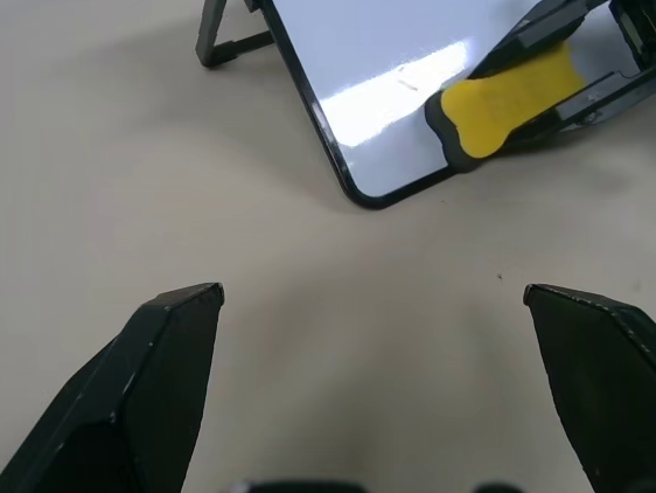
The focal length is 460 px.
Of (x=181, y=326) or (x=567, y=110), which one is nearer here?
(x=181, y=326)

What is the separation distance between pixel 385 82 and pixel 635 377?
0.490ft

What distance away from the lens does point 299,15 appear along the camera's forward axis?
0.594ft

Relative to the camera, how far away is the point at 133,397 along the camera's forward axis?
0.062 m

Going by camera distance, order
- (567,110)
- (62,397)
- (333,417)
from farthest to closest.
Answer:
(567,110) > (333,417) > (62,397)

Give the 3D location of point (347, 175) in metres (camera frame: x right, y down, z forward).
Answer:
(0.008, -0.027, 0.180)

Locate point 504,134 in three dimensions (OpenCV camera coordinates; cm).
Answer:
(6.9, -4.4, 18.0)

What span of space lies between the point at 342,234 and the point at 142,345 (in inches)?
4.79

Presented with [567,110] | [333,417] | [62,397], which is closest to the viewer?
[62,397]

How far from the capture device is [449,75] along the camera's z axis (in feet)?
0.631

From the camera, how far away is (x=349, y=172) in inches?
7.09

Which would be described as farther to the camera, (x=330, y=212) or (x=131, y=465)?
(x=330, y=212)

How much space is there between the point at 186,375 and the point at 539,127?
6.31 inches

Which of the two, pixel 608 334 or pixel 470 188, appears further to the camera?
pixel 470 188

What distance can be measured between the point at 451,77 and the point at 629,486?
0.165 m

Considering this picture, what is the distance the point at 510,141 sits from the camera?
182mm

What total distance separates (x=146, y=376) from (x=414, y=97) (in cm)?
15.9

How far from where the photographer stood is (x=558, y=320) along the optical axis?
0.295 ft

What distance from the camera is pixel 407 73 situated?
18.9cm

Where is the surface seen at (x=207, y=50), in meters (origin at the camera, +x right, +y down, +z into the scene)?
(-0.058, -0.094, 0.224)

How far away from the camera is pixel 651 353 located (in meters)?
0.066

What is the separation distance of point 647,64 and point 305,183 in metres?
0.141

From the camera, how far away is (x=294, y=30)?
0.180 metres
